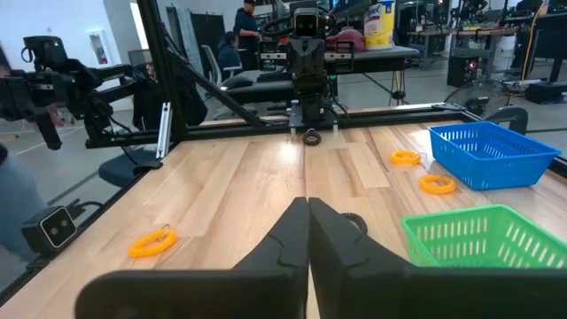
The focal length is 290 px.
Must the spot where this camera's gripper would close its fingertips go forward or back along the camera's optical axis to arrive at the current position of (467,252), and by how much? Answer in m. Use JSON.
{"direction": "forward", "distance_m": 0.189}

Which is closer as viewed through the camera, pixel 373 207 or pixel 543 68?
pixel 373 207

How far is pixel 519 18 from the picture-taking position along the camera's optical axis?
405.4cm

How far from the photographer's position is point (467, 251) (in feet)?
0.979

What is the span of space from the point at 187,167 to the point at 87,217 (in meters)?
0.200

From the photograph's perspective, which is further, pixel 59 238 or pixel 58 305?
pixel 59 238

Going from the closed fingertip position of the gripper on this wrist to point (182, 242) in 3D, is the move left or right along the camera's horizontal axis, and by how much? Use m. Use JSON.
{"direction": "left", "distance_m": 0.141}

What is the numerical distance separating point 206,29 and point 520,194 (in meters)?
5.574

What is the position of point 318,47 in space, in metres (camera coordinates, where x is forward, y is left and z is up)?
(0.523, -0.068, 0.208)

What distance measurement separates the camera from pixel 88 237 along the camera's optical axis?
1.350 ft

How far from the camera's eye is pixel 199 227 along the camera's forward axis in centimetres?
40.9

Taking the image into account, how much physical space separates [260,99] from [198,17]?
4944mm

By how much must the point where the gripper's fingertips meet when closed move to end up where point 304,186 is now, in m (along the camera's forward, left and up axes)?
(0.378, -0.029, -0.024)

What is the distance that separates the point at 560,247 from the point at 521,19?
17.526 ft

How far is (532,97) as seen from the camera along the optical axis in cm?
369.6

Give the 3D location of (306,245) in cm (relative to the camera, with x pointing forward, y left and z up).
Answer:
(7.0, -0.6, -2.1)

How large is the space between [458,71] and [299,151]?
5379 millimetres

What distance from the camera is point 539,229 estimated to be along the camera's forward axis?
25.3 cm

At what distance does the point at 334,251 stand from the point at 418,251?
0.726 feet

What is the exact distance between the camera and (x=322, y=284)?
8.2cm

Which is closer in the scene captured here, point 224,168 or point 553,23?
point 224,168

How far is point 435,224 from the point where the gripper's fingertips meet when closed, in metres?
0.236

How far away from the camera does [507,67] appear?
461.6 centimetres

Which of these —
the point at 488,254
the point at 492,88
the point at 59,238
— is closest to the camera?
the point at 488,254

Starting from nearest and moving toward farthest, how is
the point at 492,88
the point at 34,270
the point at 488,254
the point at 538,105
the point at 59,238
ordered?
1. the point at 488,254
2. the point at 34,270
3. the point at 59,238
4. the point at 492,88
5. the point at 538,105

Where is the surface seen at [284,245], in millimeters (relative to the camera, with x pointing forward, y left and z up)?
(68, -1, -20)

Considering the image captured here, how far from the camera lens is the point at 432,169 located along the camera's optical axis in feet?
1.616
